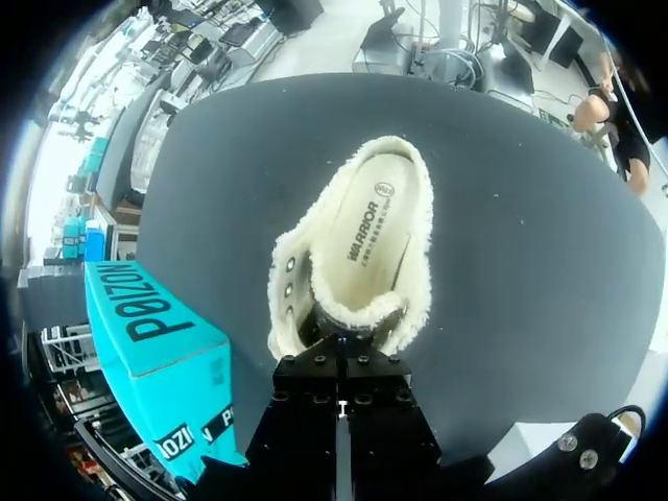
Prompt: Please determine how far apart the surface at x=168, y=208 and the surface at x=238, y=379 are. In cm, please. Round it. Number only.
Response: 32

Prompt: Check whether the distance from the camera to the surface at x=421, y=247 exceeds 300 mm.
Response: no

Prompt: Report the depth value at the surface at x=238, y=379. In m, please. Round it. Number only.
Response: 0.26

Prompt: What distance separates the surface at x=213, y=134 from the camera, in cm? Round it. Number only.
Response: 28

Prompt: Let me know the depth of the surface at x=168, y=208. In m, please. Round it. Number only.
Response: 0.31

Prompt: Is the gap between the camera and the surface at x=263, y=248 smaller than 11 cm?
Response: no

